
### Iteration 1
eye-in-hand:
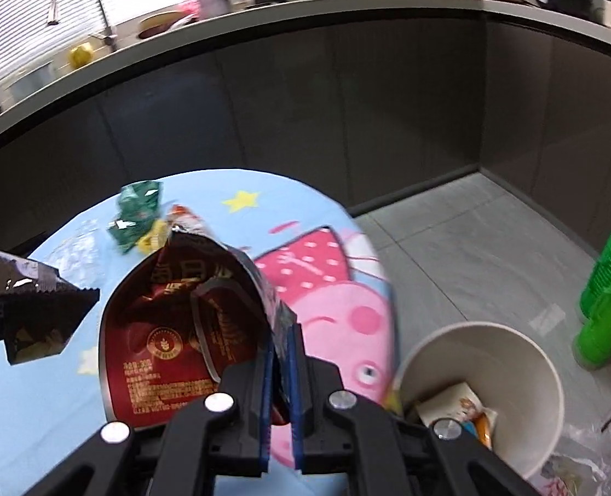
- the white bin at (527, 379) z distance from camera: 12.7in

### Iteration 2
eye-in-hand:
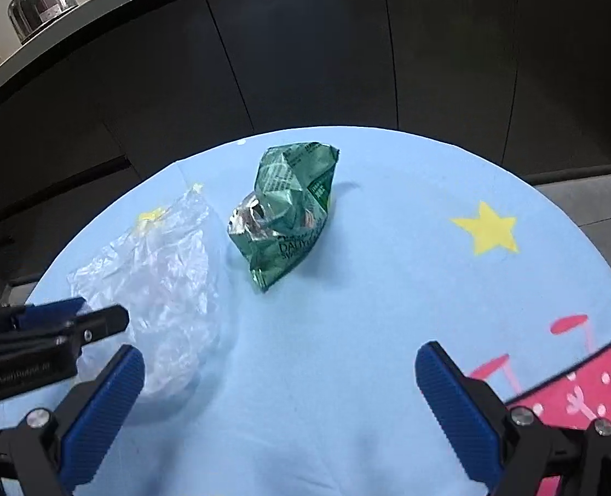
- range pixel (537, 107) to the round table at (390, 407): 36.7in
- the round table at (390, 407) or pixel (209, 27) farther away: pixel (209, 27)

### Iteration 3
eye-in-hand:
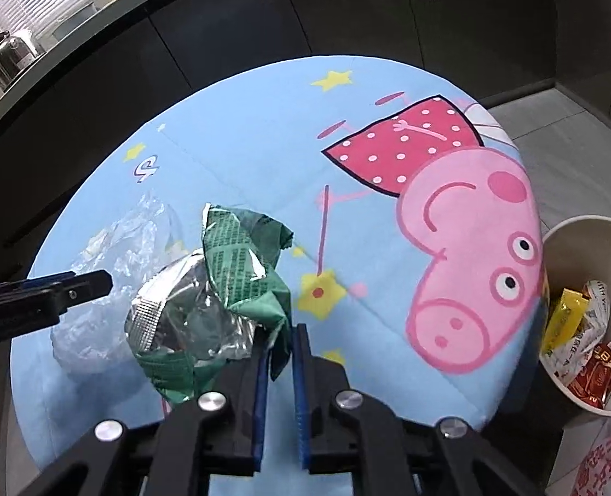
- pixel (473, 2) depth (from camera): 29.7in

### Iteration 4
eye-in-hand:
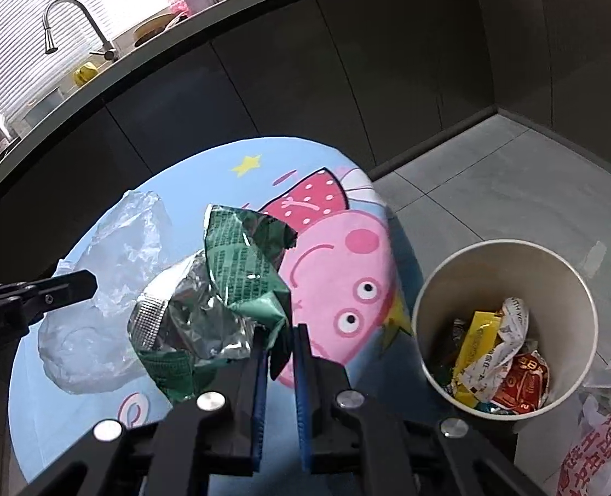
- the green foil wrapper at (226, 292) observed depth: 4.7in
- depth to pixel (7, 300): 4.2in
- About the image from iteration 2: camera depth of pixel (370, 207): 9.9in
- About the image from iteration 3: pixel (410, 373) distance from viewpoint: 5.9in
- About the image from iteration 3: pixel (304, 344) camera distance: 4.2in
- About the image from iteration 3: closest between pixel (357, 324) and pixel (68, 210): pixel (357, 324)
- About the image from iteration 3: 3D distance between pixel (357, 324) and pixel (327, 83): 11.4in
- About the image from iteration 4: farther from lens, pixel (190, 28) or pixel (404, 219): pixel (404, 219)
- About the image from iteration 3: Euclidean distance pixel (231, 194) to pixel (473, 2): 41.8in
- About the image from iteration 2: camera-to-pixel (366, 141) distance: 12.0in
